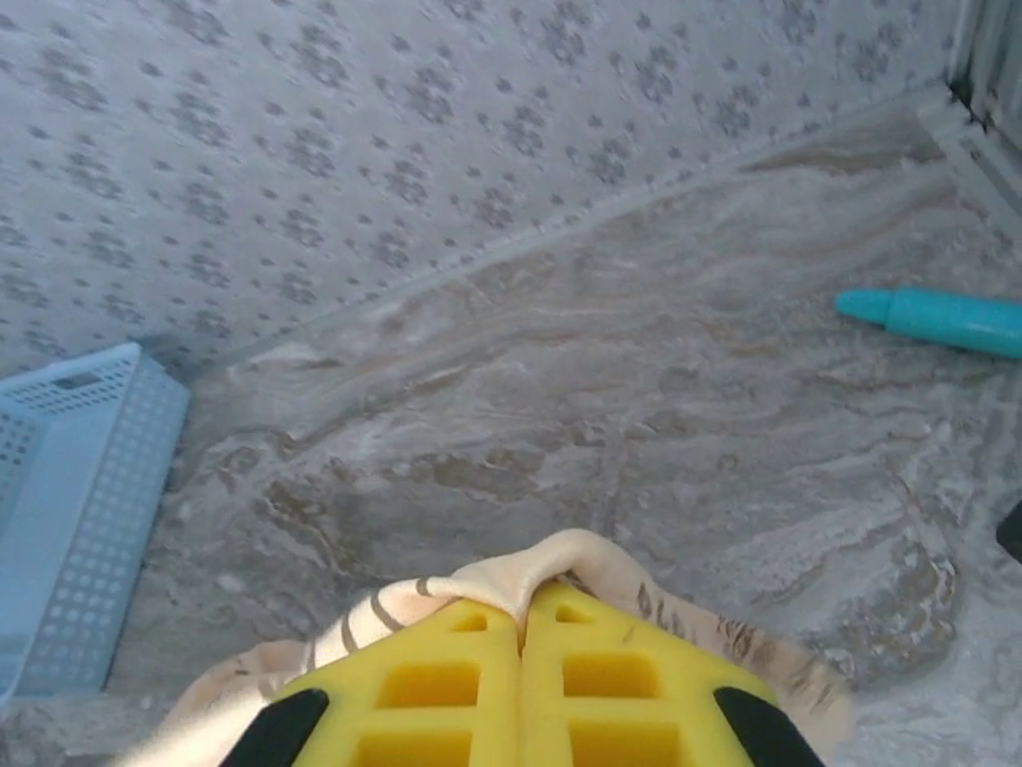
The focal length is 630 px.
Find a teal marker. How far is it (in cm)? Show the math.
Pixel: (942, 317)
Opposite edges: (926, 341), (934, 292)
Apparent size = sqrt((934 - 926)^2 + (341 - 292)^2) = 50 px
Physical size ≈ 3.2 cm
Depth = focal length * physical size / apparent size = 630 * 3.2 / 50 = 40.3 cm
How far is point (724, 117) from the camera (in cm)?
54.3
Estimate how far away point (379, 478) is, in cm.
54.3
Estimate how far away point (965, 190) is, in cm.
46.0
